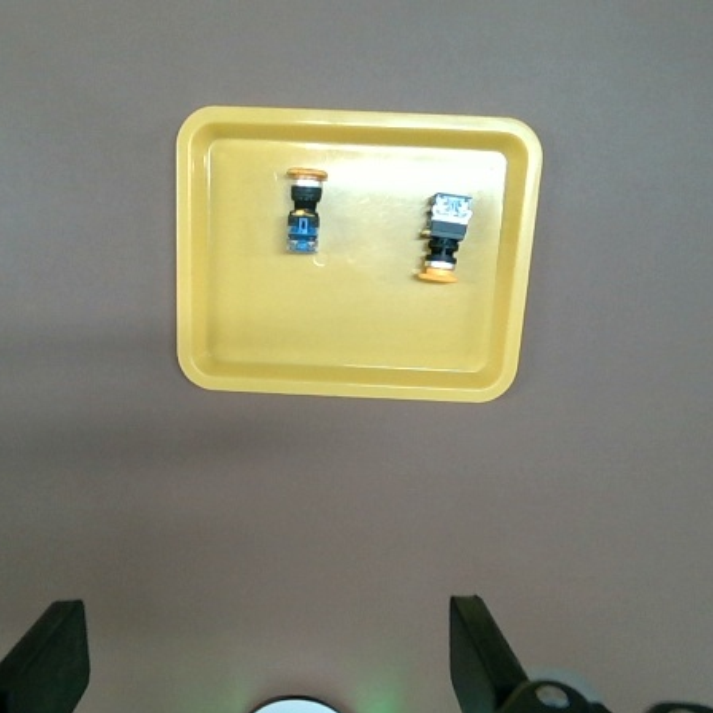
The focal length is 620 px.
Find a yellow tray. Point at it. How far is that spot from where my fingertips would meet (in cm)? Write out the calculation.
Where the fingertips would meet: pixel (268, 608), depth ≈ 16.4 cm
Yellow tray: pixel (339, 319), depth ≈ 62.0 cm
Ahead = object depth - fingertip depth = 62.0 - 16.4 = 45.6 cm
Right of the fingertips ≈ 4.1 cm
Down from the fingertips ≈ -12.5 cm
Total distance = √(ahead² + right² + down²) = √(45.6² + 4.1² + (-12.5)²) = 47.5 cm
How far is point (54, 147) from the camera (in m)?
0.59
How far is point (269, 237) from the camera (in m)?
0.60
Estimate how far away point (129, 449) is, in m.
0.66
